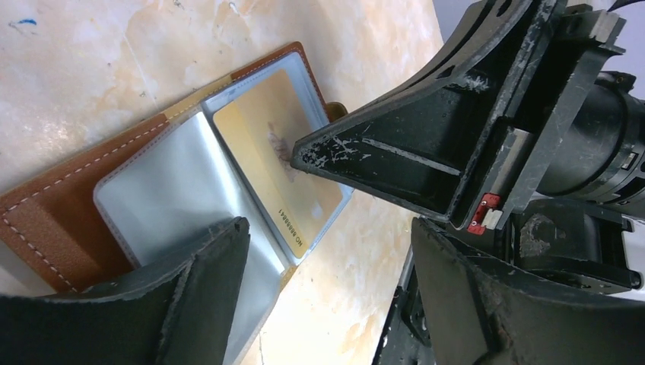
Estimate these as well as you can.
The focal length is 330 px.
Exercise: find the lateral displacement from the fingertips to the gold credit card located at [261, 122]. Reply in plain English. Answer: Compared with the fingertips, the gold credit card located at [261, 122] sits off to the side by 3.1 cm left.
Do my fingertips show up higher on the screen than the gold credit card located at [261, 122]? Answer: No.
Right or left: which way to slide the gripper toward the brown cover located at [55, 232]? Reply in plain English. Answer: Compared with the jaws, the brown cover located at [55, 232] is off to the left.
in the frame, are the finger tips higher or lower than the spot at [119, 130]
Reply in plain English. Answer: In the frame, the finger tips appear lower than the spot at [119, 130].
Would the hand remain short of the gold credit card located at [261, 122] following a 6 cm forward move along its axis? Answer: No.
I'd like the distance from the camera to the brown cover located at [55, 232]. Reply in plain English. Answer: By my estimate, the brown cover located at [55, 232] is 9.7 cm from the camera.
